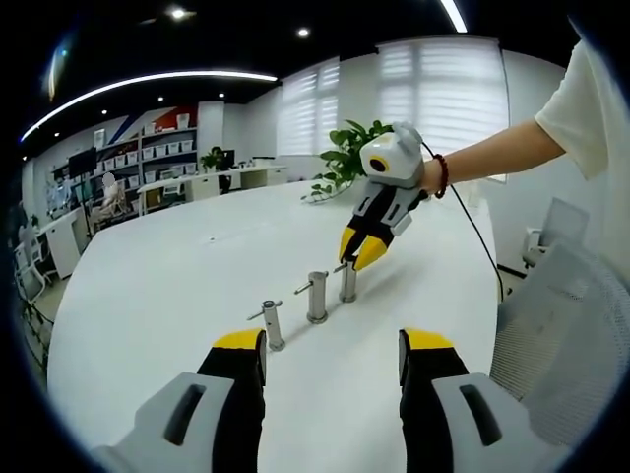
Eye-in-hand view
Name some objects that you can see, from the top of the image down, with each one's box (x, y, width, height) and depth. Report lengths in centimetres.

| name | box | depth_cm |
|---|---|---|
| white window blind | [278, 59, 61, 97] | 314.0 |
| white storage bin | [176, 113, 14, 16] | 333.9 |
| green potted plant | [302, 120, 91, 82] | 81.4 |
| white desk | [138, 166, 149, 50] | 329.4 |

